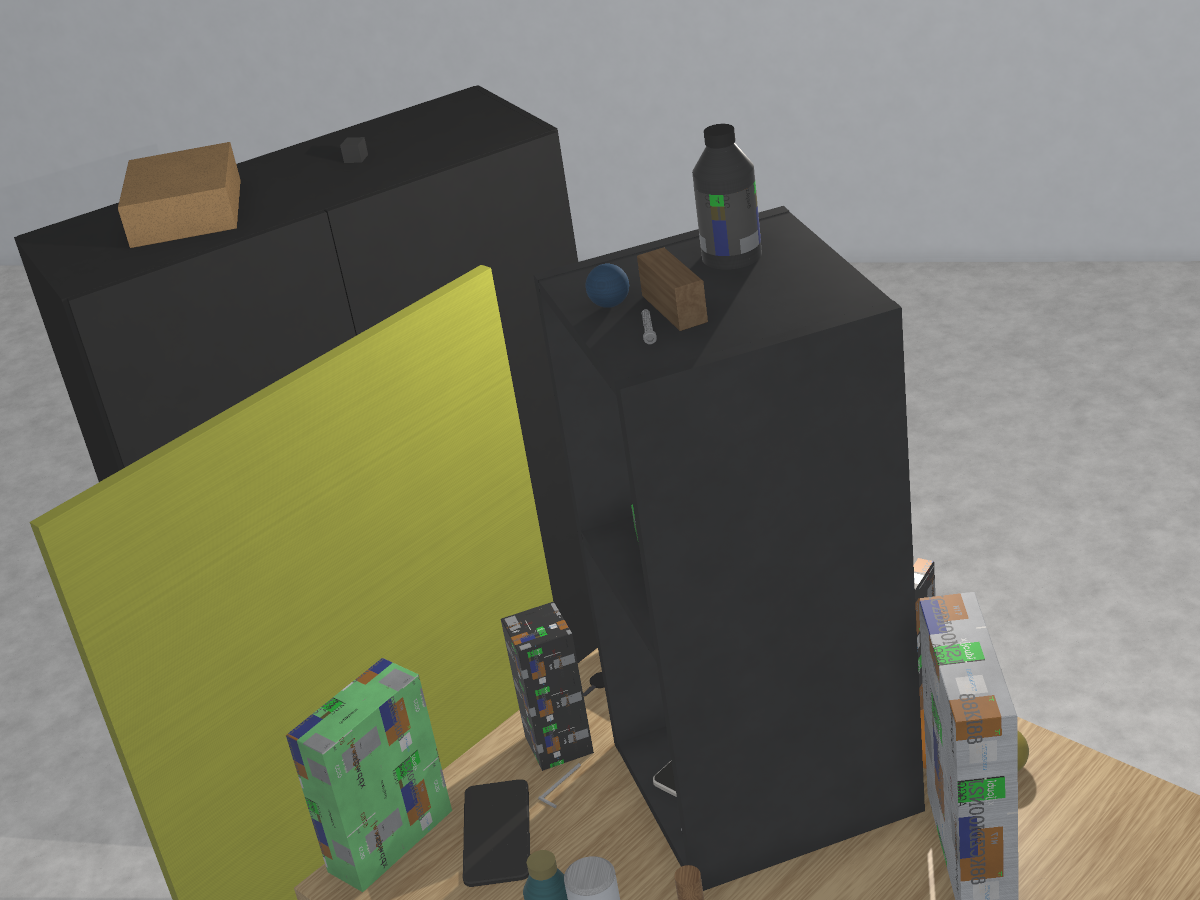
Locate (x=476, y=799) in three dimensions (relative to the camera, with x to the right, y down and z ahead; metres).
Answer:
(-0.147, 0.417, 2.058)

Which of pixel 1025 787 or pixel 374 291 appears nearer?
pixel 1025 787

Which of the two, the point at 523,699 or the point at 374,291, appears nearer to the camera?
the point at 523,699

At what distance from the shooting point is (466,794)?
6.783ft

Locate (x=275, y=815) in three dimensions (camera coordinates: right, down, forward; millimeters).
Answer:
(-449, 505, 2382)

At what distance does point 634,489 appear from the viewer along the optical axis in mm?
1613

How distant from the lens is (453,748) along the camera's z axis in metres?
2.62

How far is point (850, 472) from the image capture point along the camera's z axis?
1686 mm

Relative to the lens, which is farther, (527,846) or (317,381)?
(317,381)

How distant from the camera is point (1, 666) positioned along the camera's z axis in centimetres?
390.0

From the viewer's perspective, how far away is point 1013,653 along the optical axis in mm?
3475

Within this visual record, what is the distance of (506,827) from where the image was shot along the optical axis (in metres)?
2.01

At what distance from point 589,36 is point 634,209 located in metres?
0.54

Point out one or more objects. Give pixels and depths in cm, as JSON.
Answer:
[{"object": "block", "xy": [672, 289], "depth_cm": 161.2}, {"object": "box", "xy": [969, 749], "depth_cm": 167.8}]

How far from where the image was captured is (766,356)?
62.53 inches

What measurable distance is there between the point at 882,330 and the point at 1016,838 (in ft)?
1.78

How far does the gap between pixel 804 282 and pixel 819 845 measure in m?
0.65

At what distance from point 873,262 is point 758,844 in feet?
10.86
